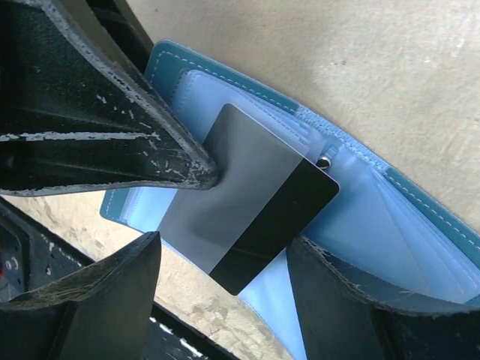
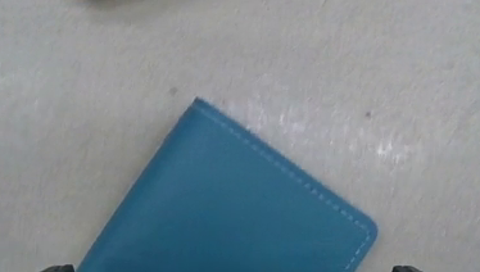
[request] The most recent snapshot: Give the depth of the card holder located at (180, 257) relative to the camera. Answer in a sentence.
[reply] I'd estimate 17.2 cm.
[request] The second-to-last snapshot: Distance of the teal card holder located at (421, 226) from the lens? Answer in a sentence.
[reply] Its depth is about 12.1 cm.
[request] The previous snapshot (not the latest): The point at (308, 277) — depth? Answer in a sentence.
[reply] It's roughly 10.7 cm from the lens.
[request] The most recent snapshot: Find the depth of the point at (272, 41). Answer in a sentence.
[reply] It's roughly 19.4 cm from the lens.
